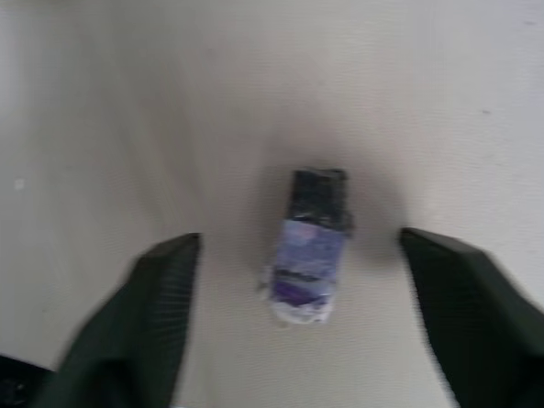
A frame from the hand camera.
<question>Distance between the point at [332, 359] and the point at [534, 220] please
(Unit: millimetres) Leave out the unit.</question>
<answer>68</answer>
<question>What's the range from the camera to the point at [183, 48]? (Unit: millimetres) Leave out the unit.</question>
<answer>100</answer>
<question>What is the Euclidean distance between the point at [504, 196] and the point at [184, 297]? (Unit: millimetres) Leave out the unit.</question>
<answer>87</answer>
<question>Would the point at [430, 145] be more than 40 millimetres from the camera in this shot? True or false?</question>
<answer>true</answer>
<question>What distance is the point at [184, 297] from the camera at? (Unit: millimetres) Leave out the unit.</question>
<answer>88</answer>
